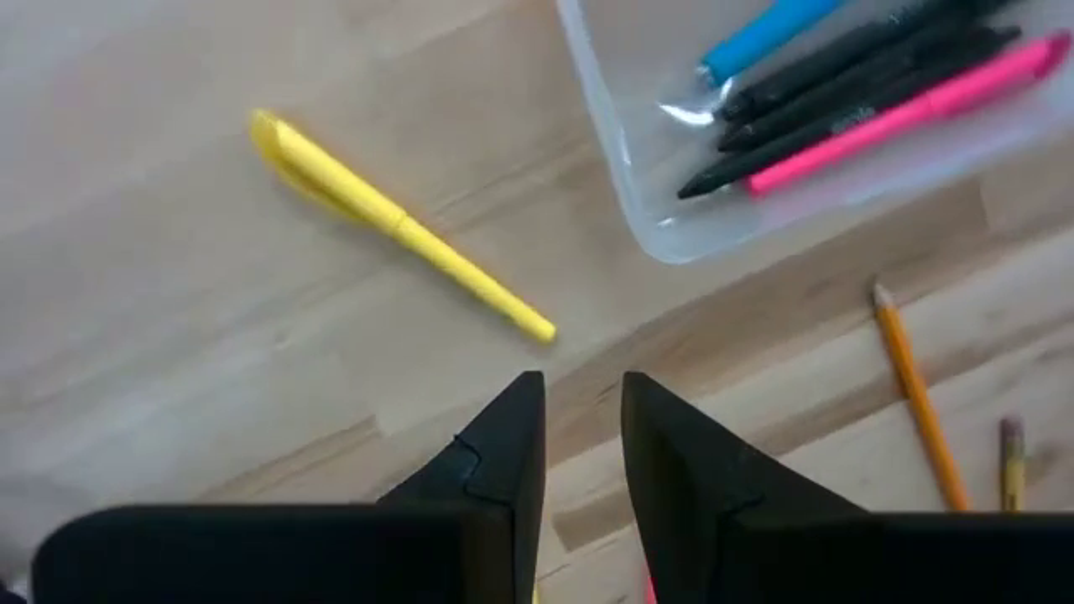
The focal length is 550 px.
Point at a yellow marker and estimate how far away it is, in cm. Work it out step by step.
Position in the image: (299, 160)
Opposite edges: (252, 126), (541, 342)
Span in pixels = √((541 − 252)² + (342 − 126)²) = 361 px
True span ≈ 13.4 cm
Distance from the camera = focal length × true span ÷ span in pixels = 550 × 13.4 ÷ 361 = 20.4 cm
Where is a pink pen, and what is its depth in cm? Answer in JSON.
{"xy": [1019, 67], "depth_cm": 20.9}
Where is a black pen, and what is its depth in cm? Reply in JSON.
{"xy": [979, 47], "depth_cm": 20.8}
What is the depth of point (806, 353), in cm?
24.0
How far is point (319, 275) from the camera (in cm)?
20.9
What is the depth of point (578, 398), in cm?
23.2
